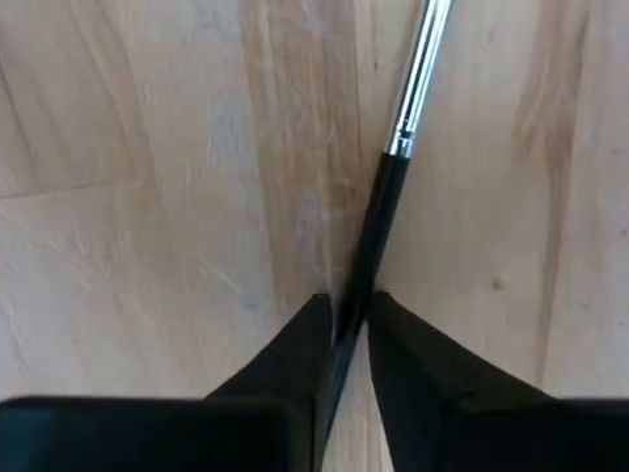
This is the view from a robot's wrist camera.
Operator: dist the silvery ferrule located at (419,72) to the point at (87,226), in m? Digits only.
Robot: 0.08
Operator: dist the point at (135,171) to the point at (353,251), in m? Digits only.
Robot: 0.05
Operator: dist the point at (336,186) to the point at (271,129), in m? Digits only.
Robot: 0.02
Operator: dist the point at (347,411) to the point at (433,370), in m? Digits only.
Robot: 0.05
Operator: Where along the depth axis is the silvery ferrule located at (419,72), counting from the camera, in m? Digits only.
Robot: 0.09
